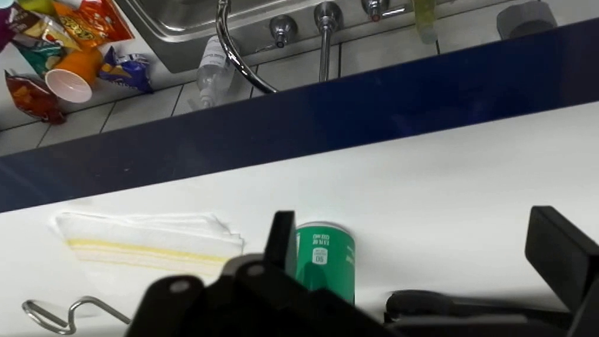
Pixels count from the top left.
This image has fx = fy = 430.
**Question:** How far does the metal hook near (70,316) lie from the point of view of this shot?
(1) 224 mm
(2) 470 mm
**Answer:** 2

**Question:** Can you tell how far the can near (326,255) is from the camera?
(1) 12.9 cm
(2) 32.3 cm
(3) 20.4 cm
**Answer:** 2

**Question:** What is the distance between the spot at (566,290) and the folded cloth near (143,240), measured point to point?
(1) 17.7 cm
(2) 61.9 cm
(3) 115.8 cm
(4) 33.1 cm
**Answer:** 4

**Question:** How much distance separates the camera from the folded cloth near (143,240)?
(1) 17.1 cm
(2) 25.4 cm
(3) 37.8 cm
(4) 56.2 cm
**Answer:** 3

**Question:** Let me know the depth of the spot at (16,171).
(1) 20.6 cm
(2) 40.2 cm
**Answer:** 2

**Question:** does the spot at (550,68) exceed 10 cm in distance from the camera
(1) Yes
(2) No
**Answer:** 1

